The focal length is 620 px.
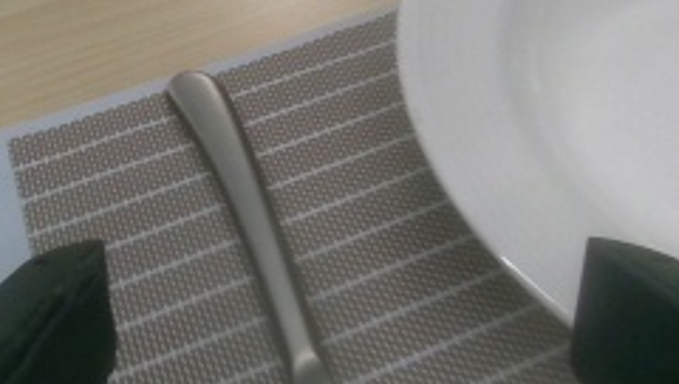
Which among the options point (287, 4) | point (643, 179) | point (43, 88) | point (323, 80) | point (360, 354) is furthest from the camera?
point (287, 4)

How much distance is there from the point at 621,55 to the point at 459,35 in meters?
0.062

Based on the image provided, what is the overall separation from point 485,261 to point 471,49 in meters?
0.058

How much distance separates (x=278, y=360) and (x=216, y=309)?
22mm

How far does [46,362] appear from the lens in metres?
0.069

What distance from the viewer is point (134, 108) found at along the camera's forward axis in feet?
0.649

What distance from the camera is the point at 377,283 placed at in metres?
0.169

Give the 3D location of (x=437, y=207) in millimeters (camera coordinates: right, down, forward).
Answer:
(28, 5, 182)

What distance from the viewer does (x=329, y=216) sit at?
0.588 ft

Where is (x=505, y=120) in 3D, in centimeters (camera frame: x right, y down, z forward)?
(4.2, -1.8, 16.5)

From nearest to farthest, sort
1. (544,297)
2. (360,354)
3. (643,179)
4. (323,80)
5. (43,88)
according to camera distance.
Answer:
1. (544,297)
2. (360,354)
3. (643,179)
4. (323,80)
5. (43,88)

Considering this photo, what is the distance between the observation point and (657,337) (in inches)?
3.24

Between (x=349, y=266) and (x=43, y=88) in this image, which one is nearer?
(x=349, y=266)

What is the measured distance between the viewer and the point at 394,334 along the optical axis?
16.1cm

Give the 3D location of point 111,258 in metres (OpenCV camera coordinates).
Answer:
(-0.065, 0.019, 0.171)

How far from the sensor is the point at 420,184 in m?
0.186

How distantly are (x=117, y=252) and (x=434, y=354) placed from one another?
9.3 centimetres

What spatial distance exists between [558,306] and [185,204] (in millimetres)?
106

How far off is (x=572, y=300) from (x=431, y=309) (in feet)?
0.138

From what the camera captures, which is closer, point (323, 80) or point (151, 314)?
point (151, 314)

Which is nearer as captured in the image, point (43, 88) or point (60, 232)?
point (60, 232)

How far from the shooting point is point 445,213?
7.14 inches

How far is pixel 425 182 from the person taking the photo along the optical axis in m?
0.187
